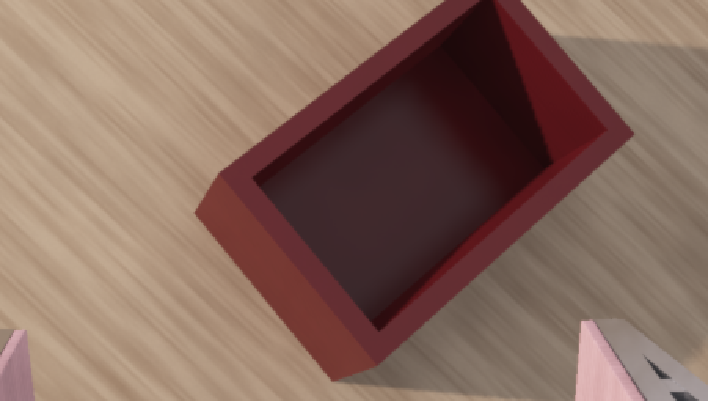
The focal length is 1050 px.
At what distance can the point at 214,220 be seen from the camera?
1.042 ft

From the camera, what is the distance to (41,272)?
1.016ft

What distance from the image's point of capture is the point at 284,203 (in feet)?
1.10

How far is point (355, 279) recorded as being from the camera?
336 mm

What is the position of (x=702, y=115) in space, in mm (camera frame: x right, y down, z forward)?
(126, -31, 396)

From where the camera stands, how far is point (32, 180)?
0.32 meters

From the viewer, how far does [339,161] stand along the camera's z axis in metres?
0.34

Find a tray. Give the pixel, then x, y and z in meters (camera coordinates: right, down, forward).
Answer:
(410, 175), at (0.018, -0.008, 0.351)

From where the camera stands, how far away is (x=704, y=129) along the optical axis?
394 mm

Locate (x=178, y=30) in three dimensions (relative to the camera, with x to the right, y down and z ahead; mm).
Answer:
(-58, -56, 343)

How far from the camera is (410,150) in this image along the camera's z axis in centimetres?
35.4
